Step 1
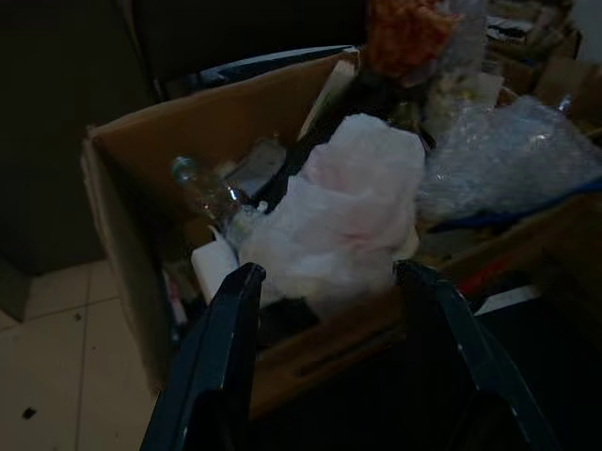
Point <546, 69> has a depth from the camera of 36.9 inches.
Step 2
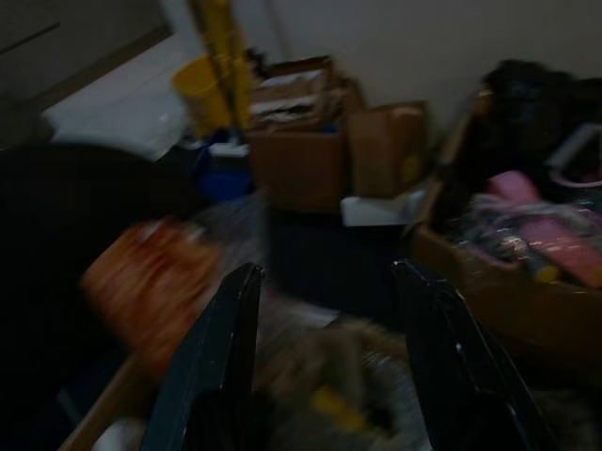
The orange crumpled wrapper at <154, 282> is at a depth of 12.0 inches.
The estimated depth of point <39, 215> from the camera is 12.3 inches.
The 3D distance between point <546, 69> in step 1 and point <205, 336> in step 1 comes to 44.6 inches.
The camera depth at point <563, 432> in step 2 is 28.1 inches.
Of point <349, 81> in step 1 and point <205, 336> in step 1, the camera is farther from point <349, 81> in step 1.
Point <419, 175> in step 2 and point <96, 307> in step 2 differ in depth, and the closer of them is point <96, 307> in step 2.
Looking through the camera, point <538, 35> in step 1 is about 39.1 inches away.
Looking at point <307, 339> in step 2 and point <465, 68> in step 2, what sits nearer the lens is point <307, 339> in step 2.
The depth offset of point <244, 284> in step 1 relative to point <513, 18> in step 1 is -35.0 inches.
